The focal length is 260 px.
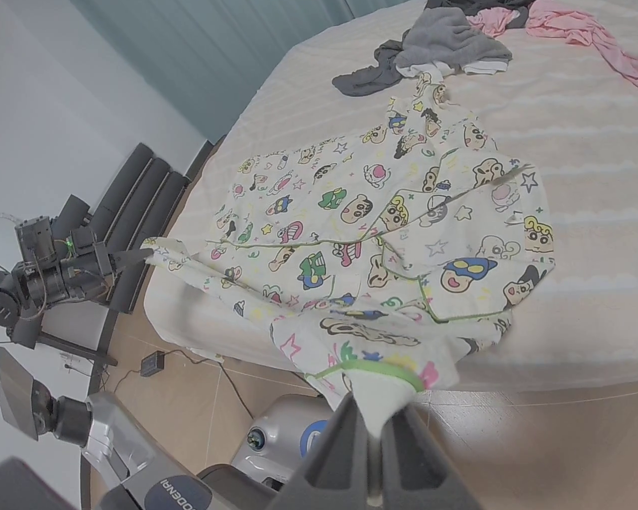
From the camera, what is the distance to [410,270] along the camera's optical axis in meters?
0.270

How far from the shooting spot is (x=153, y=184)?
1.893 m

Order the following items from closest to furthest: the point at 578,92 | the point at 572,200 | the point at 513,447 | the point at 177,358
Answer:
the point at 572,200, the point at 578,92, the point at 513,447, the point at 177,358

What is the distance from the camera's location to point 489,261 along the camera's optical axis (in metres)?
0.215

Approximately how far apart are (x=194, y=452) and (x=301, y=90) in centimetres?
140.6

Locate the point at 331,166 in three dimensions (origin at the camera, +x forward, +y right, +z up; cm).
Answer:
(45.5, 1.9, 15.9)

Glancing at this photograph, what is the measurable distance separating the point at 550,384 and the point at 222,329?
0.476m

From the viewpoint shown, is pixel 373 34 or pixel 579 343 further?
pixel 373 34

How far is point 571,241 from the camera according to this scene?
18.7 cm

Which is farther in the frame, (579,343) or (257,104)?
(257,104)

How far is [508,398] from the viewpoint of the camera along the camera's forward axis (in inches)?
17.82

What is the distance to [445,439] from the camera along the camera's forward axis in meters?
0.488

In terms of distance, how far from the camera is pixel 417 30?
422 millimetres

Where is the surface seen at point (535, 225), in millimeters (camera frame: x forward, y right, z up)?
(212, 223, 31)

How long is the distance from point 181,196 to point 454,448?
2419mm

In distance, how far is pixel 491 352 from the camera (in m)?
0.208

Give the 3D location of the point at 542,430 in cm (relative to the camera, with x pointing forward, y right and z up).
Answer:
(37.1, 47.5, -40.1)

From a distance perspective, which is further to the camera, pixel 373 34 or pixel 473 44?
pixel 373 34

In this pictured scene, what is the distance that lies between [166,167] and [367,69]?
2028 mm

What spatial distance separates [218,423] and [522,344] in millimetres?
1057

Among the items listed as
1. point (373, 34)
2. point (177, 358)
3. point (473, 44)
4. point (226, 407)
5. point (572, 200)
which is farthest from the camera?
point (177, 358)

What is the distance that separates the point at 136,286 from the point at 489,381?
7.356ft

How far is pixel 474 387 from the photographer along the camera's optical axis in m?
0.234
